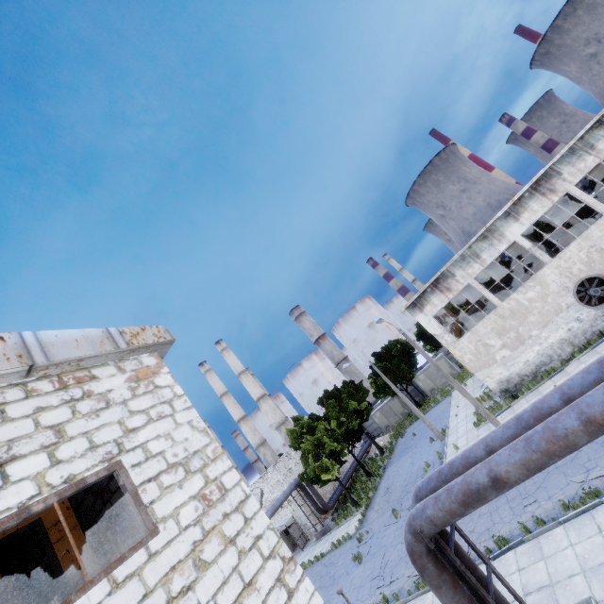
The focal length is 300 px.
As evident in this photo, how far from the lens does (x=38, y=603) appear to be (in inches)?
312

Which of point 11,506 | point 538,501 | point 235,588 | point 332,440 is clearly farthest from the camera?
point 332,440

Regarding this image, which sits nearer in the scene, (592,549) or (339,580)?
(592,549)

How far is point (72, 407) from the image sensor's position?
4.10m

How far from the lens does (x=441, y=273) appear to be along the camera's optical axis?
2327 centimetres

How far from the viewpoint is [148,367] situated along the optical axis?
5.34 metres

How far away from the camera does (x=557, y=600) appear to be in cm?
875

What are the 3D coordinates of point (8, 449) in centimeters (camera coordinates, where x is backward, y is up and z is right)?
(-338, -165, -328)

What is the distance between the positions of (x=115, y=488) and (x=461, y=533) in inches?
305

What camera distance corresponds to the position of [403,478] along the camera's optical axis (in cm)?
2564

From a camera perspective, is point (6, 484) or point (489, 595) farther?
point (489, 595)

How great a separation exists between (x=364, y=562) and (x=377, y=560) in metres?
1.64

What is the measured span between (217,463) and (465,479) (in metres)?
4.91

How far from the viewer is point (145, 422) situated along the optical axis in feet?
15.0

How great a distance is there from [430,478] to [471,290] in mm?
21653

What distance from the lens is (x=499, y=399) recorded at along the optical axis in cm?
2381

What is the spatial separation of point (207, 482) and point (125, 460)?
1201 mm

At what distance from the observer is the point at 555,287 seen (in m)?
20.4

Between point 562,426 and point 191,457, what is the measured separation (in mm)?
6254

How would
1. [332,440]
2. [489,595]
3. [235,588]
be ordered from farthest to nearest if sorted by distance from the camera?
[332,440] > [489,595] > [235,588]

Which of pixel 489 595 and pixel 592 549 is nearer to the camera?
pixel 489 595

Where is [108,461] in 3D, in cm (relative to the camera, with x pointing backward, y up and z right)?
(-389, -205, -250)

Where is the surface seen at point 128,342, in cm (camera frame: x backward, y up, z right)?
(-511, -68, -293)
